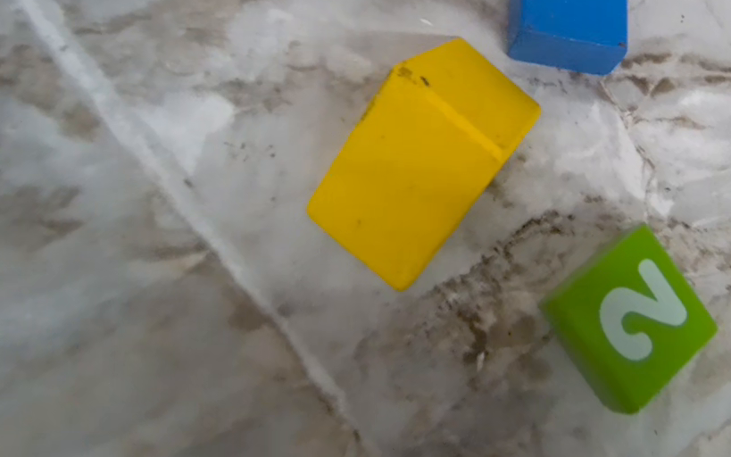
the spot at (96, 129) depth from viewpoint - 15.3 cm
Euclidean the spot at (666, 454)–the spot at (83, 62) - 16.0 cm
depth at the spot at (504, 55) - 15.8 cm
sensor-to-spot at (49, 214) distance - 15.0 cm
viewer distance to the spot at (666, 454) - 13.8 cm
nearer of the spot at (623, 386) and the spot at (83, 62) - the spot at (623, 386)
the spot at (116, 378) depth (from camera) - 14.4 cm
real distance the spot at (623, 386) to the spot at (96, 129) - 12.7 cm
